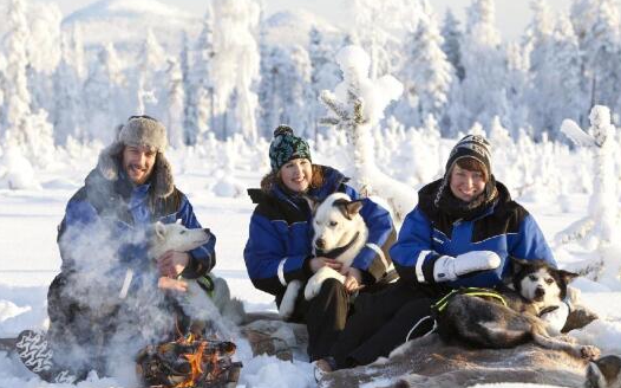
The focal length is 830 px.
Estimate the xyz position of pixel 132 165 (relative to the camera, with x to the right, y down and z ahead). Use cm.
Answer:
(-102, -17, 472)

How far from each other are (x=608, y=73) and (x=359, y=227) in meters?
45.3

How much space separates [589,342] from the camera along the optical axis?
4.93 m

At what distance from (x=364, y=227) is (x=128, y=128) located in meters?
1.75

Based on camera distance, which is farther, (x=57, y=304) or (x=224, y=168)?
(x=224, y=168)

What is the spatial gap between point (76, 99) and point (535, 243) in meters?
65.8

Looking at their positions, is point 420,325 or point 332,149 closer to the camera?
point 420,325

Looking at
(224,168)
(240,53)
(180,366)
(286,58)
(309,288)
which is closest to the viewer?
(180,366)

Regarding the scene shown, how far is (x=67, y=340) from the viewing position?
454cm

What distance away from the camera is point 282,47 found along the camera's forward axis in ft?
203

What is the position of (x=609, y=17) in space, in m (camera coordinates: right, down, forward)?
(17.08, -10.07, 47.39)

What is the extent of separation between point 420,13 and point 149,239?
1539cm

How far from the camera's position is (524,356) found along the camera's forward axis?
4.13 metres

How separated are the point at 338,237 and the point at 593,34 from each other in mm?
46499

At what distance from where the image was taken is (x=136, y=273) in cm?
456

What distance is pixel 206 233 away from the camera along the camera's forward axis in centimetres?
486

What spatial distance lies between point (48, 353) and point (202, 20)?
49.7m

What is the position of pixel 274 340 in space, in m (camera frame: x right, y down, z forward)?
(-0.22, 0.91, 5.14)

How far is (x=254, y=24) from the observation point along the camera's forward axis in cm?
4370

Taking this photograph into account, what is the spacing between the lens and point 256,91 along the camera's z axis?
61340 millimetres

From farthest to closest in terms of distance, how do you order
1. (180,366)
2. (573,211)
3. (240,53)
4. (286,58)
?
(286,58) → (240,53) → (573,211) → (180,366)

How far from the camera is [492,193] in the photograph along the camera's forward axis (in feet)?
15.6

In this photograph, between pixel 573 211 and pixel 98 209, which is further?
pixel 573 211
